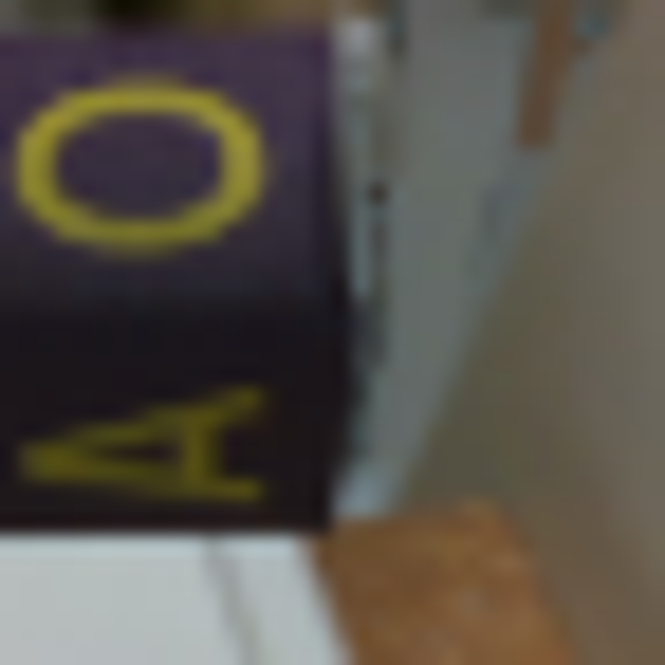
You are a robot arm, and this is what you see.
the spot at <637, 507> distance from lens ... 38 centimeters
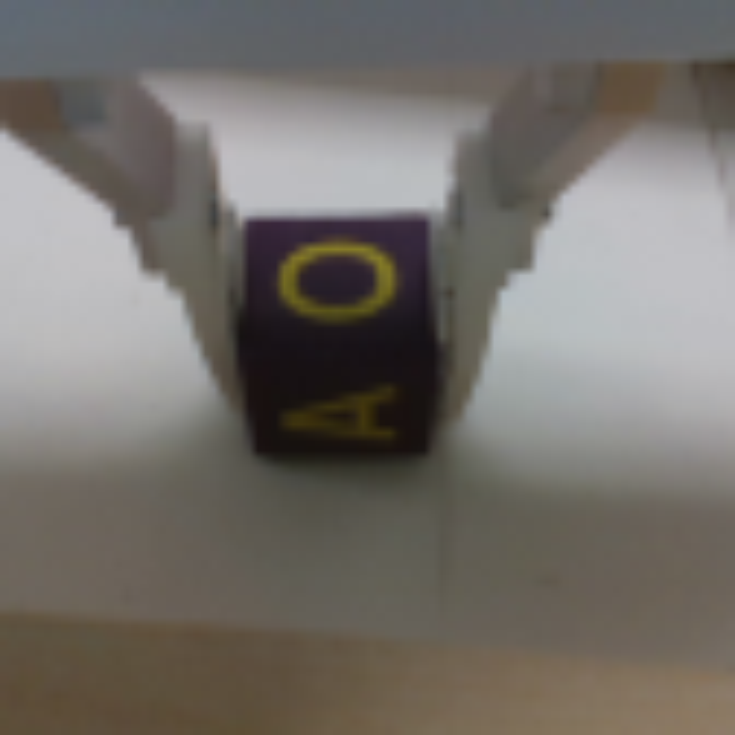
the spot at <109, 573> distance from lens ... 17 centimeters
